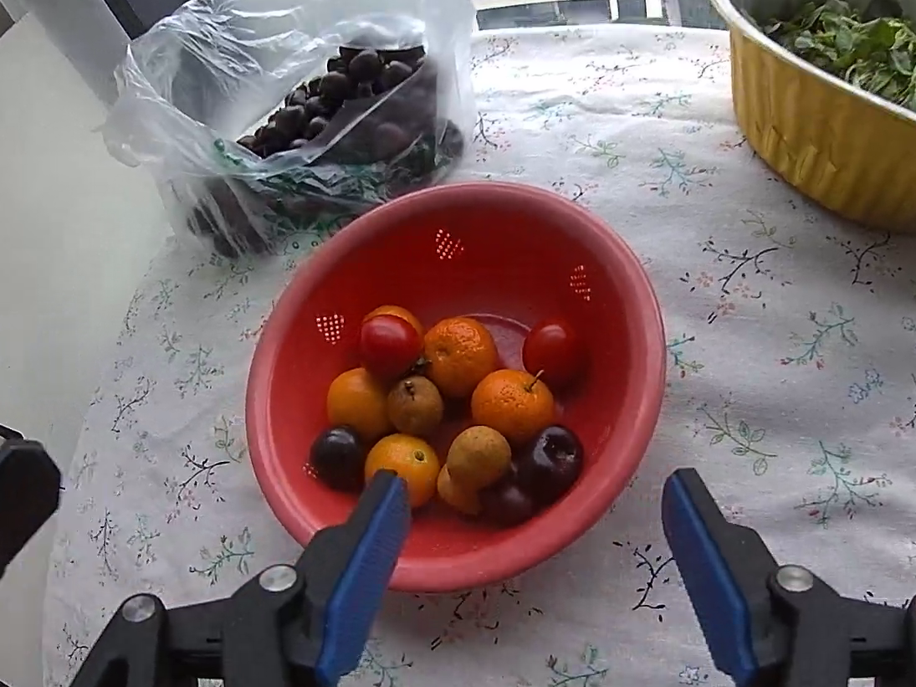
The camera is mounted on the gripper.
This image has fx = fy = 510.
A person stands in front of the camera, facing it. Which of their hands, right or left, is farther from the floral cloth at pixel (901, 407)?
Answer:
right
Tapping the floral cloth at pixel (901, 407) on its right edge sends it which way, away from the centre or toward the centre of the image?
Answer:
toward the centre
